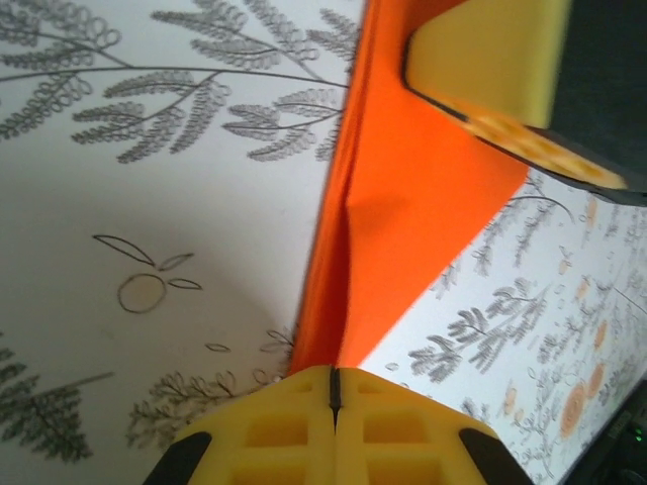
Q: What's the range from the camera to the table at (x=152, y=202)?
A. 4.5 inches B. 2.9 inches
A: B.
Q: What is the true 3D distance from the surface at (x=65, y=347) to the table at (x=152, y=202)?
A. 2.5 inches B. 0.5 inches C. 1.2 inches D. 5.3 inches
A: C.
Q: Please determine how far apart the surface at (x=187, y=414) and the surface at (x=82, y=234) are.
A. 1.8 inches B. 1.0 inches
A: A.
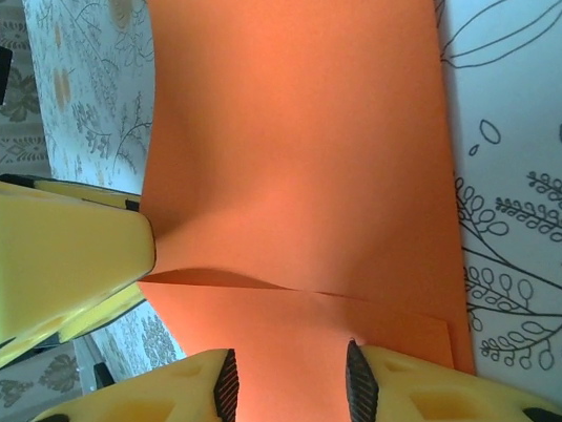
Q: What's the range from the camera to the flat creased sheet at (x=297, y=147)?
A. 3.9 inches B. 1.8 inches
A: A.
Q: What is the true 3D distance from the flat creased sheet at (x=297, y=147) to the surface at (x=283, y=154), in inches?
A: 0.2 inches.
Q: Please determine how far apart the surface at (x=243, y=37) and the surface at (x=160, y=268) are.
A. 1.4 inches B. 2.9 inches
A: B.
